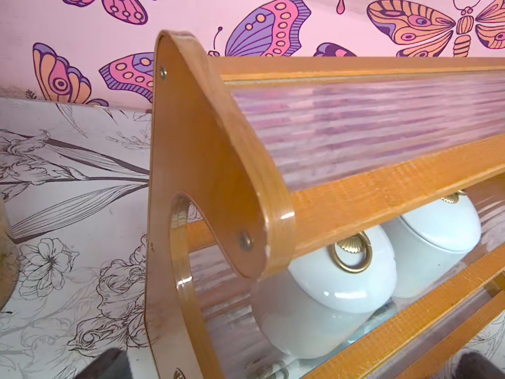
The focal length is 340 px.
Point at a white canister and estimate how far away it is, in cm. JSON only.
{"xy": [312, 302], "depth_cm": 17.4}
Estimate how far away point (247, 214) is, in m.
0.103
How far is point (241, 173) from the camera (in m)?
0.102
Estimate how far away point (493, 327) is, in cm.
49.4
